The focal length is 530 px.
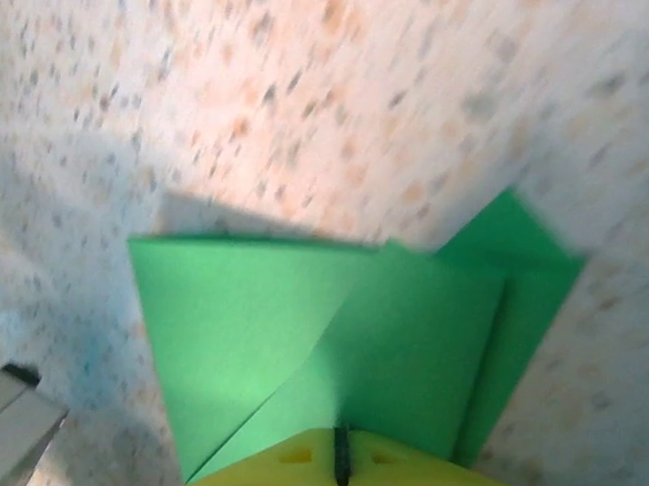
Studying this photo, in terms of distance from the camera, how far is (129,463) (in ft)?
0.48

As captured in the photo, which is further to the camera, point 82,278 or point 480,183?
point 82,278

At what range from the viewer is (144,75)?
0.10m

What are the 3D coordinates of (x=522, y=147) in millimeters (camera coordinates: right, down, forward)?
(24, -12, 65)

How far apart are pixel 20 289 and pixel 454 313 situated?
14.2 cm

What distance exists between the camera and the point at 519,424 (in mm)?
73

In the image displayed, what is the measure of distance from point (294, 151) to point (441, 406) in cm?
4.6

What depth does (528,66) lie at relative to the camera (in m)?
0.06

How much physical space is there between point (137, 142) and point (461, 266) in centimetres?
7.4

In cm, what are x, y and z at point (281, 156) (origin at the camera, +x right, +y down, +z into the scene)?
(-0.7, -1.4, 8.8)

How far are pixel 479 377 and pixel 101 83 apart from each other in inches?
3.77

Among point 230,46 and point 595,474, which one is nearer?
point 595,474

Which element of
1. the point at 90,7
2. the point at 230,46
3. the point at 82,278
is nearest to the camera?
the point at 230,46

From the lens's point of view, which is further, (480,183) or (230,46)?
(230,46)

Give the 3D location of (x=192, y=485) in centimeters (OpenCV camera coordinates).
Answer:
(-1.8, 3.3, 7.0)

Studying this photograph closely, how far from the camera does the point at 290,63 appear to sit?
0.08 m

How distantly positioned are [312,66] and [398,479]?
6.1cm

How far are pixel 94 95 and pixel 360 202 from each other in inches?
2.78

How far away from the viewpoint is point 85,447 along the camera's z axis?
16.1cm

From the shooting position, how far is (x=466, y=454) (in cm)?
7.9

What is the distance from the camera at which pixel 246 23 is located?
0.09m

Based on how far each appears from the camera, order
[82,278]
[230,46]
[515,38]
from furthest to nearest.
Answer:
[82,278] → [230,46] → [515,38]

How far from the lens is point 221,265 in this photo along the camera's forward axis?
0.10 meters
